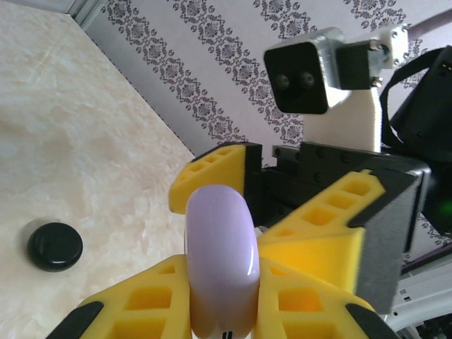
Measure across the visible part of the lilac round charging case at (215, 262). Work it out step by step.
Real size ≈ 1.9 cm
Opposite edges: (186, 265), (259, 259)
Apparent size = √((259 - 186)² + (265 - 259)²) = 73 px
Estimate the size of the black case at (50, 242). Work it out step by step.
Real size ≈ 4.9 cm
Opposite edges: (36, 228), (73, 265)
Apparent size = √((73 - 36)² + (265 - 228)²) = 52 px
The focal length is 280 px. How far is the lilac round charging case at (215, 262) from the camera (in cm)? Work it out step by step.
Distance = focal length × real size / apparent size = 280 × 1.9 / 73 = 7.3 cm
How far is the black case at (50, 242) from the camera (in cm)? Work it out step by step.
Distance = focal length × real size / apparent size = 280 × 4.9 / 52 = 26.4 cm
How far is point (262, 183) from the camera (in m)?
0.205
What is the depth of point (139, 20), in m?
0.638
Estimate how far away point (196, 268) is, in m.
0.071
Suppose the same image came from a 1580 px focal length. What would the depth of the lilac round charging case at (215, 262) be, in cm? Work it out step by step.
Distance = focal length × real size / apparent size = 1580 × 1.9 / 73 = 41.1 cm
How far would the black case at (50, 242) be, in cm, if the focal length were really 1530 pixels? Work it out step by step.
Distance = focal length × real size / apparent size = 1530 × 4.9 / 52 = 144.2 cm
